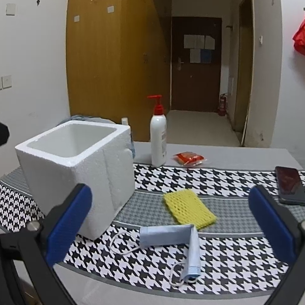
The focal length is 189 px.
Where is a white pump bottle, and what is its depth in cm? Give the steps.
Position in the image: (158, 137)
Opposite edges: (157, 94), (159, 166)
Apparent size = √((159 - 157)² + (166 - 94)²) = 72 px
Real size ≈ 20.1 cm
Distance = focal length × real size / apparent size = 189 × 20.1 / 72 = 52.8 cm
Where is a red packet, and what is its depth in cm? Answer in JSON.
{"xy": [189, 159], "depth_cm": 53.0}
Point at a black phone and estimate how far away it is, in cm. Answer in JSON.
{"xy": [291, 185], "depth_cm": 40.3}
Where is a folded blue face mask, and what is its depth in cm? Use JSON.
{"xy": [175, 242], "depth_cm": 28.0}
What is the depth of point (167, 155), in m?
0.60
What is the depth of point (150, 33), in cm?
223.2
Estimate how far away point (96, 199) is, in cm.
27.4
